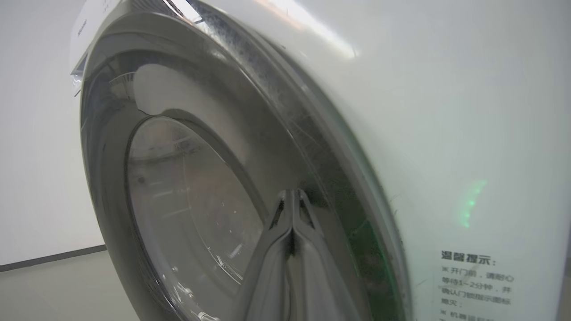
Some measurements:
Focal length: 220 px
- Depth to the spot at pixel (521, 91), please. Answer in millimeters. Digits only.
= 78
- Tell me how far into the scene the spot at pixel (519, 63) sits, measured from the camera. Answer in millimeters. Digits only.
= 78
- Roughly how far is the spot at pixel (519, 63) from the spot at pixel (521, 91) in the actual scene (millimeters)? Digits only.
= 11
